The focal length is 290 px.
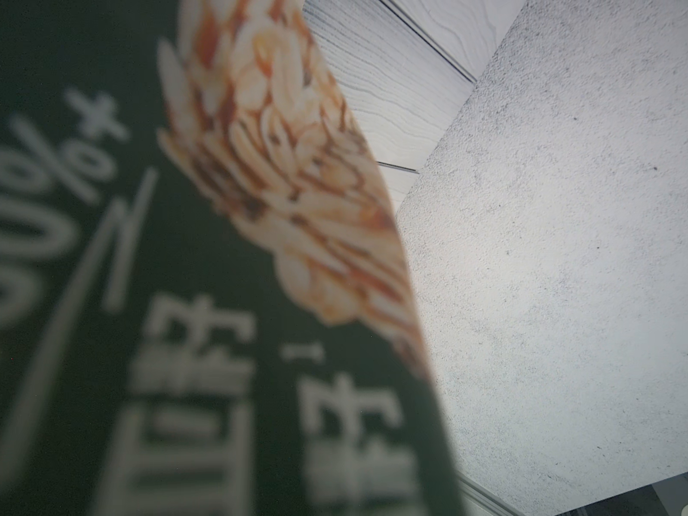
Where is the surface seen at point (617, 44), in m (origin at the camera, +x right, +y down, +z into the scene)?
(0.322, -0.237, 0.393)

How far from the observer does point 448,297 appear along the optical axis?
562 millimetres

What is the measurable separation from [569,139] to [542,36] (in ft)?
0.420

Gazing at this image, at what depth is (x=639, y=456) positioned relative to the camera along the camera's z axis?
568 millimetres

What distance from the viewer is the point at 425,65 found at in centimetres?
43.5

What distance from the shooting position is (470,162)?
19.00 inches

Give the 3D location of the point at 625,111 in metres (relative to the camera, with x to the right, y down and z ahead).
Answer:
(0.350, -0.171, 0.411)

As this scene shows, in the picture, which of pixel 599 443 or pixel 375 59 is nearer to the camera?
pixel 375 59

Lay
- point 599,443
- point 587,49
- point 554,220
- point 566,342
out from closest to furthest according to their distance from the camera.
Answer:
point 587,49 < point 554,220 < point 566,342 < point 599,443

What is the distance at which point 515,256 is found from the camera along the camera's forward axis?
0.507m

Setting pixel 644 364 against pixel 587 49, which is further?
pixel 644 364

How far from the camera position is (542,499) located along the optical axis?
0.669 m

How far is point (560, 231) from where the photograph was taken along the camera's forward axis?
477mm

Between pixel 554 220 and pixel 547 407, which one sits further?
pixel 547 407

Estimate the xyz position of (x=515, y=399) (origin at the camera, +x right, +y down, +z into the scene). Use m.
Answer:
(0.331, 0.260, 0.593)

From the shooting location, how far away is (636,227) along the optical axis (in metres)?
0.449

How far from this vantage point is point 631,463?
1.894ft

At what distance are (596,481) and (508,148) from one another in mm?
642

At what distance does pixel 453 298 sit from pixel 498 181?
0.201 metres

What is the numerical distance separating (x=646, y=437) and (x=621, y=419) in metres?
0.051

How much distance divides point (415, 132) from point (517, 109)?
0.444 ft

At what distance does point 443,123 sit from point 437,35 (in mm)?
105

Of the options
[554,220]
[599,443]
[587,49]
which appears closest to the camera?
[587,49]
